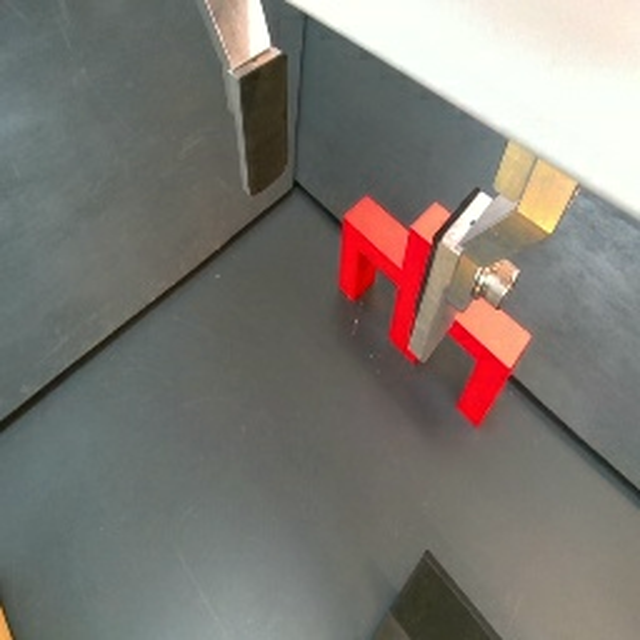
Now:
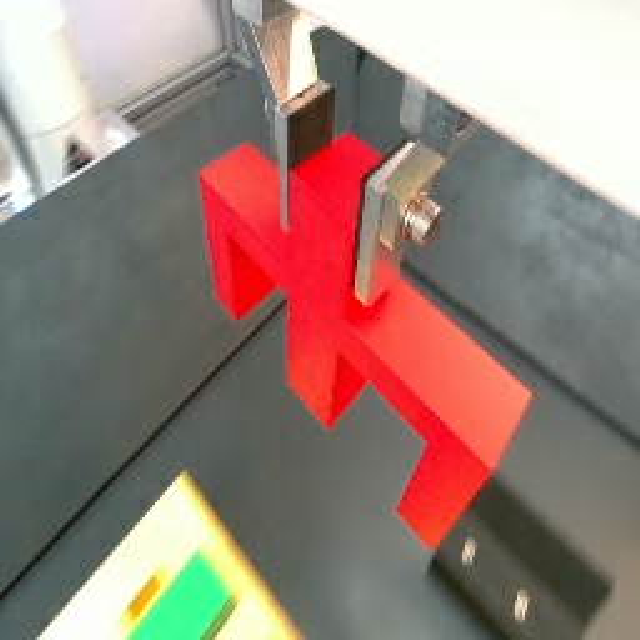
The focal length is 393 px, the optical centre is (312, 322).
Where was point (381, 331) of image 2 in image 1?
moved
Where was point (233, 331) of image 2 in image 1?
[101, 312]
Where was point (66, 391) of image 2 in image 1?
out of view
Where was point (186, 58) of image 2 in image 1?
out of view
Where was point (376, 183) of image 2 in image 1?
moved
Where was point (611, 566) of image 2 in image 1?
out of view
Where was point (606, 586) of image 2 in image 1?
out of view
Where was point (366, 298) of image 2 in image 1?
moved
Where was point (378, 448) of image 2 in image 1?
[280, 499]
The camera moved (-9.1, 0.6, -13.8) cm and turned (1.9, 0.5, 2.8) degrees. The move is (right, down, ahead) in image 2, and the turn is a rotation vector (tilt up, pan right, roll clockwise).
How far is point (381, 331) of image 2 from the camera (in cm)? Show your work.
In image 1: it moved, so can't triangulate
Depth by eye ~ 15.2 cm
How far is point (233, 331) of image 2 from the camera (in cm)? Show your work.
In image 1: (101, 312)
Lens distortion: small
Corrected for the turn = (101, 312) rotated by (-1.9, -0.5, -2.8) degrees = (97, 335)
Parallax in x = 97 - 233 = -136 px
Pixels from centre = 97 - 312 = -215 px
Depth = (focal length * move right - pixels from centre * move ahead) / parallax = (393 * (-9.1) - (-215) * (-13.8)) / (-136) = (-3576.3 - 2967) / (-136) = -6543.3 / (-136) = 48.1 cm
